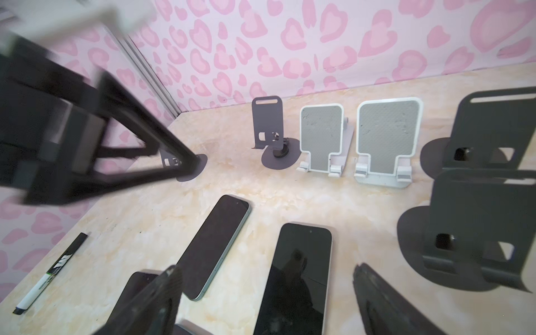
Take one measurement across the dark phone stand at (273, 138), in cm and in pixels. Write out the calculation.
Real size ≈ 12.9 cm
Edges: (256, 98), (286, 168)
Size in the image = √((286 - 256)² + (168 - 98)²) = 76 px
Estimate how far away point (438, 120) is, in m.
0.297
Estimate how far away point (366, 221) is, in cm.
24.0
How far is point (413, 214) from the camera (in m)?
0.225
